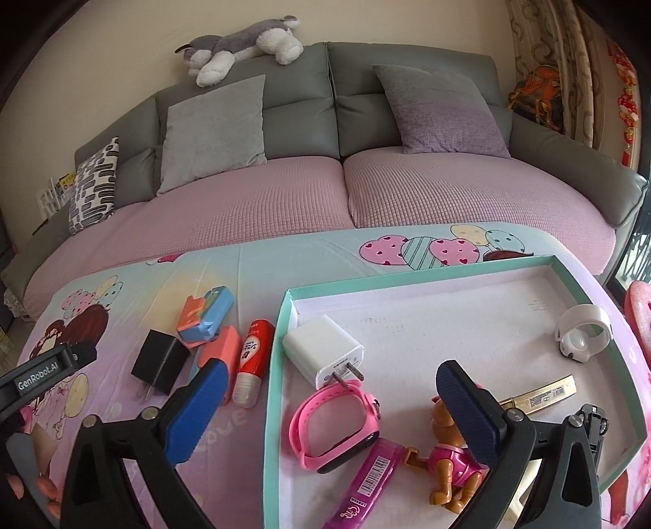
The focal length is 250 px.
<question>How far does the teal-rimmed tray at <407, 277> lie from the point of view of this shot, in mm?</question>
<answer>209</answer>
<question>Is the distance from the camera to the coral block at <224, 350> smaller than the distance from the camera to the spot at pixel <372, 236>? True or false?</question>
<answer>True.</answer>
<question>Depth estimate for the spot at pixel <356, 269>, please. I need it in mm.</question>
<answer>266</answer>
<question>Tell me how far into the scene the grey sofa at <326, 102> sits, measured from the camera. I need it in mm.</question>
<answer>739</answer>
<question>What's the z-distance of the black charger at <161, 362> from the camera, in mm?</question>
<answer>174</answer>
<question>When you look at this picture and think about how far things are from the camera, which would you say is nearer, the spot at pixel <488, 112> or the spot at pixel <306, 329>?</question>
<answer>spot at pixel <306, 329></answer>
